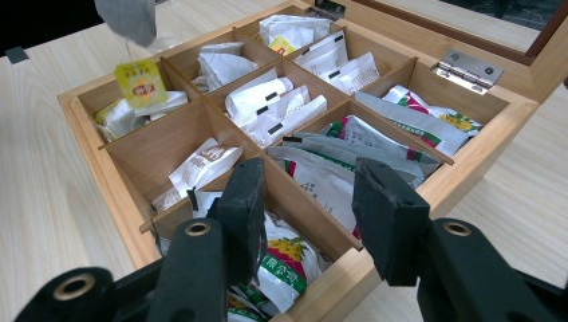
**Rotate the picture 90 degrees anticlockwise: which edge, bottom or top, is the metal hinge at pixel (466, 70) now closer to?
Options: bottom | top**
top

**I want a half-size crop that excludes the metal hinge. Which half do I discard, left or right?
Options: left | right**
right

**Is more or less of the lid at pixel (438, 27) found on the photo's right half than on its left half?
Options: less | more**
more

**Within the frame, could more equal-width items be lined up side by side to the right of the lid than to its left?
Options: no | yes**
no

